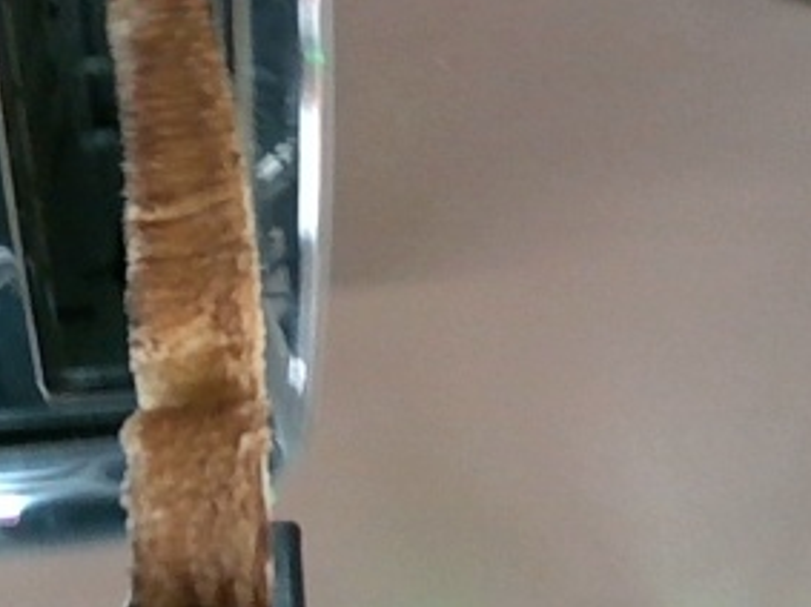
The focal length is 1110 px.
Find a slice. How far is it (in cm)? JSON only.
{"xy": [190, 385], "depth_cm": 12.4}
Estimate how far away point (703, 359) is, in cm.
52.6
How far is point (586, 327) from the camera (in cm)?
50.9
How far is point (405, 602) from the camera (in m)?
0.585
